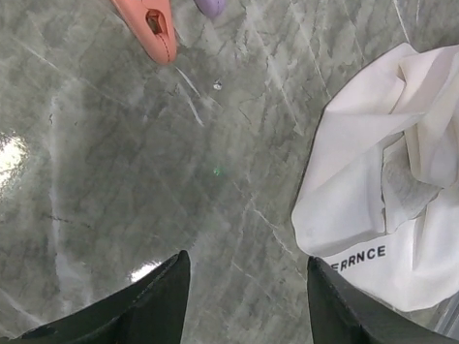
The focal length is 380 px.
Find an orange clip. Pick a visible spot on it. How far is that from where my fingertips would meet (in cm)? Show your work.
Where the fingertips would meet: at (247, 263), depth ≈ 14.9 cm
Orange clip: at (146, 13), depth ≈ 17.0 cm
Forward = object depth − fingertip depth = 17.0 − 14.9 = 2.1 cm
Right of the fingertips ≈ -4.7 cm
Down from the fingertips ≈ -11.0 cm
Total distance = √(forward² + right² + down²) = √(2.1² + (-4.7)² + (-11.0)²) = 12.1 cm
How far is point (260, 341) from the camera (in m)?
0.244
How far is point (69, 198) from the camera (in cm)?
18.1
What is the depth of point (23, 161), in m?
0.170
